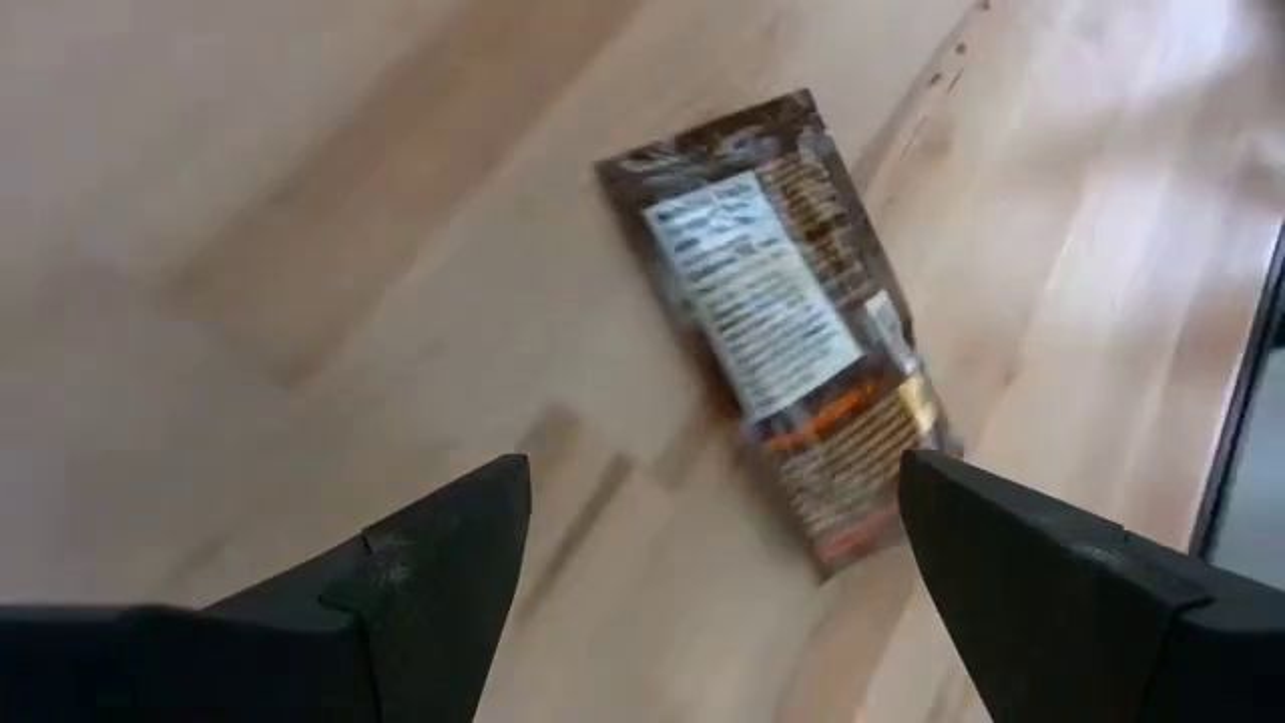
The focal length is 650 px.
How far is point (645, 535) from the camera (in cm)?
16.9
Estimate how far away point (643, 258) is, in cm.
17.4
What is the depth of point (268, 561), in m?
0.131
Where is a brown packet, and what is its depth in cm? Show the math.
Location: (733, 193)
Edges: (700, 127), (898, 524)
Size in the image = √((898 − 700)² + (524 − 127)²) = 444 px
Real size ≈ 12.9 cm
Depth = focal length × real size / size in the image = 650 × 12.9 / 444 = 18.9 cm
